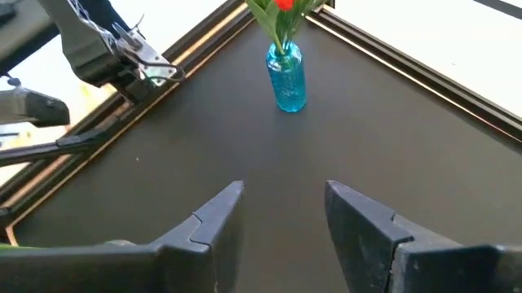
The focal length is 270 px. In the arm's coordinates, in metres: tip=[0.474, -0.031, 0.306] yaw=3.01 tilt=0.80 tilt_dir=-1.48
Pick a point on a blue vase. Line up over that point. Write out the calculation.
Blue vase: pixel (287, 77)
Going straight down, the gripper lands at: (321, 243)
Error right in the picture ≈ -0.027 m
Error up in the picture ≈ 0.226 m
Picture right, in the arm's axes = (cos(yaw), sin(yaw)) = (cos(3.01), sin(3.01)) = (-0.991, 0.131)
Picture up, in the arm's axes = (-sin(yaw), cos(yaw)) = (-0.131, -0.991)
Move = error right * picture right + error up * picture up = -0.027 * (-0.991, 0.131) + 0.226 * (-0.131, -0.991) = (-0.003, -0.228) m
New position = tip + move = (0.474, -0.031) + (-0.003, -0.228) = (0.471, -0.259) m
Length of the move = sqrt((-0.003)^2 + (-0.228)^2) = 0.228 m
Lined up before the move (within 0.02 m)? 0.228 >= 0.02, so no
